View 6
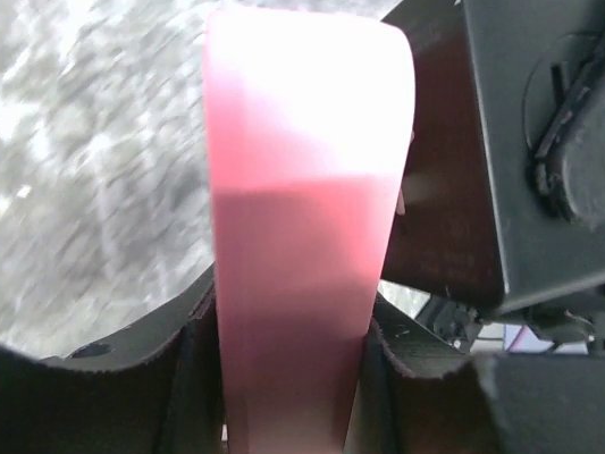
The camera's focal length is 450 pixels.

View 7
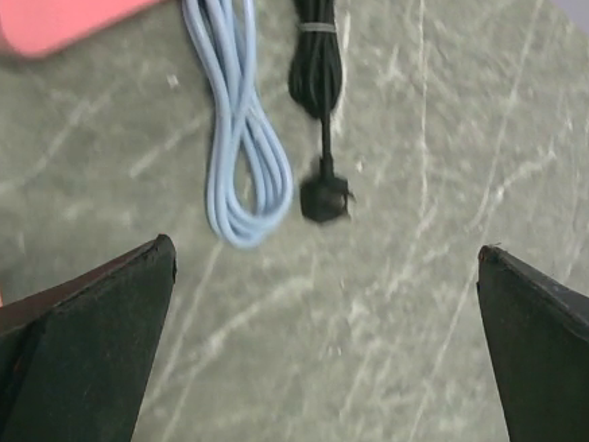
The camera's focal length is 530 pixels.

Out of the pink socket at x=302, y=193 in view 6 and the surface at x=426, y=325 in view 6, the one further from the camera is the surface at x=426, y=325 in view 6.
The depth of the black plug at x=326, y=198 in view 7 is 40.0 cm.
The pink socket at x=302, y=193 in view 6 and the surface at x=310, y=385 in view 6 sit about 4.5 cm from each other.
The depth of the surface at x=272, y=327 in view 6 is 8.1 cm.
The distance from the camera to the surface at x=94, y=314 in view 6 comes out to 23.4 cm.
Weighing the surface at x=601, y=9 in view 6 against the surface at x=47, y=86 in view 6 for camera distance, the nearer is the surface at x=601, y=9 in view 6.
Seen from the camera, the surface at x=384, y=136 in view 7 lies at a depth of 46.9 cm.
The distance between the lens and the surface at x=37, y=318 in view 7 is 9.4 cm.
